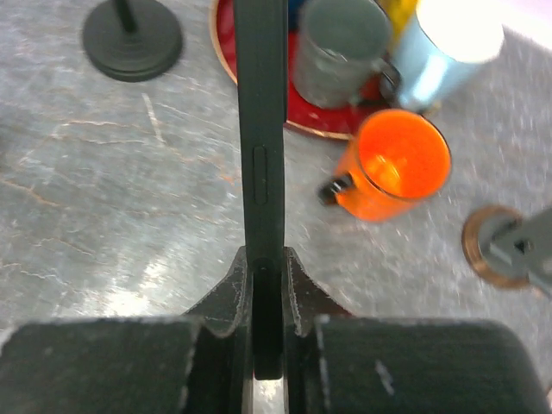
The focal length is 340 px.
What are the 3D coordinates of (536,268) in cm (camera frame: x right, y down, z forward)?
(24.7, 5.7, 31.4)

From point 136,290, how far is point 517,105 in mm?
508

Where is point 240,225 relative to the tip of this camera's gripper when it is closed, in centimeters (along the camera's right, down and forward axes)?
(-3.3, -0.3, 19.4)

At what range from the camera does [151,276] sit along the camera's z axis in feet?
1.04

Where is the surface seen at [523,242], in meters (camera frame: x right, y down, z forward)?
(0.233, 0.033, 0.311)

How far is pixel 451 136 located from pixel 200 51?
0.32m

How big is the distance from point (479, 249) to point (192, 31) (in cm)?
41.3

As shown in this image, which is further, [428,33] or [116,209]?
[116,209]

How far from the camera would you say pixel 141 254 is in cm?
32.3

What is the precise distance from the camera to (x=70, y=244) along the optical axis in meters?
0.32

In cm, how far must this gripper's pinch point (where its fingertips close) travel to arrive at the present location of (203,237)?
19.9

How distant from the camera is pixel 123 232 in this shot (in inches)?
12.88

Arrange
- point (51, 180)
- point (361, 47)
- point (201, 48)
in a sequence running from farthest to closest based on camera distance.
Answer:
point (201, 48) > point (361, 47) > point (51, 180)

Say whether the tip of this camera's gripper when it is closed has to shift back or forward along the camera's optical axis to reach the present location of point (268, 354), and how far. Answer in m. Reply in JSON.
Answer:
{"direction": "back", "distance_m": 0.036}

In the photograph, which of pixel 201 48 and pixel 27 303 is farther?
pixel 201 48

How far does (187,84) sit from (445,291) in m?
0.36

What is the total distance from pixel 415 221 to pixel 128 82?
354 millimetres

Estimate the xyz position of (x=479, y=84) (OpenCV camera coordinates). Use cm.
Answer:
(27.0, -16.3, 43.9)

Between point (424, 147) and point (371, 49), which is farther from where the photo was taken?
point (371, 49)

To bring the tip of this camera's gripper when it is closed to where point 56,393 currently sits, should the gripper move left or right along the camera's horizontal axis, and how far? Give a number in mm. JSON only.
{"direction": "left", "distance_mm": 18}

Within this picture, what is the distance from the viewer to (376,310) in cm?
33.5

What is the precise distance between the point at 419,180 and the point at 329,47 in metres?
0.18

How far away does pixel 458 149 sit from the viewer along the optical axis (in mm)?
404

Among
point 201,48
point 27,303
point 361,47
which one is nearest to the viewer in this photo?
point 27,303

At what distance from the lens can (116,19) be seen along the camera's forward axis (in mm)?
376

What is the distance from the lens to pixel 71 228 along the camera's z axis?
0.32 metres

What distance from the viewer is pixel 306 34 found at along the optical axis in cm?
31.4
